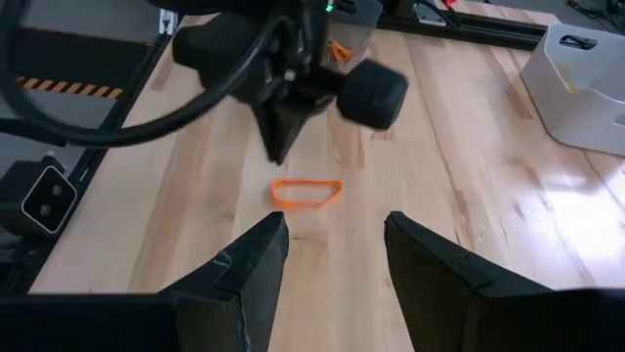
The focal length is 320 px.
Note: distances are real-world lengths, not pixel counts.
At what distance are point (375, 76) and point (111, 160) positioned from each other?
0.886 ft

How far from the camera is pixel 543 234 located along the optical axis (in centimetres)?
33.5

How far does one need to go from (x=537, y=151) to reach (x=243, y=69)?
427 millimetres

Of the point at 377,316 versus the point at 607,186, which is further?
the point at 607,186

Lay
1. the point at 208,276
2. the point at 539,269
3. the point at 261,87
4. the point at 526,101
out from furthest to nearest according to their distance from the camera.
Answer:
the point at 526,101 > the point at 539,269 > the point at 261,87 > the point at 208,276

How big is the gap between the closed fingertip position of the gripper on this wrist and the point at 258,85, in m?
0.104

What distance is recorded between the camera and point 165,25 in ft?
1.540

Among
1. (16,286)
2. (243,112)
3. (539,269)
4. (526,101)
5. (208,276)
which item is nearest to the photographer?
(208,276)

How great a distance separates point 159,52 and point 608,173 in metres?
0.621

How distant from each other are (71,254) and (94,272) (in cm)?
2.6

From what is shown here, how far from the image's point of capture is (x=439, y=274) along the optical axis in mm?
71

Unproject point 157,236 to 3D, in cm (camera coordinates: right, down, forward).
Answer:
(-13.3, 5.5, 27.7)

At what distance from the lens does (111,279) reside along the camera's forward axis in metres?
0.250

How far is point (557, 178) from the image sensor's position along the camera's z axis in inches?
15.37

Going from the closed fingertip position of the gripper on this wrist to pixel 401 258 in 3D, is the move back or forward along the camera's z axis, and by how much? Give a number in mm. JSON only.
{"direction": "back", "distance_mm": 19}

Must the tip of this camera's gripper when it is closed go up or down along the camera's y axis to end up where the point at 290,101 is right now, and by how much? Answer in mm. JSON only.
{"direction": "up", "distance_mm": 74}

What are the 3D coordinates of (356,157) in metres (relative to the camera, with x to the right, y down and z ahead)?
(0.054, -0.018, 0.366)

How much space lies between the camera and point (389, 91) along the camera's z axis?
21.2cm

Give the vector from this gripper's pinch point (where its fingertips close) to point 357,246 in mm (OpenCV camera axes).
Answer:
(34, 50, 188)

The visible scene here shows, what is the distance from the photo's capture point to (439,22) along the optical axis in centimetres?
56.7

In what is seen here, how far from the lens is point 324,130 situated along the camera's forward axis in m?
0.387

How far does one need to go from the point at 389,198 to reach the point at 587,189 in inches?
10.28

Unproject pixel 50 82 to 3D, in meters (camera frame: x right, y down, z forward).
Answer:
(-1.278, -0.447, 1.547)

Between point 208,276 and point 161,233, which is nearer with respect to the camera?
point 208,276

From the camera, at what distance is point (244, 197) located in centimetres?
31.4

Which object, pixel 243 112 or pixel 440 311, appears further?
pixel 243 112

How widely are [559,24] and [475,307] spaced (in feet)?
2.018
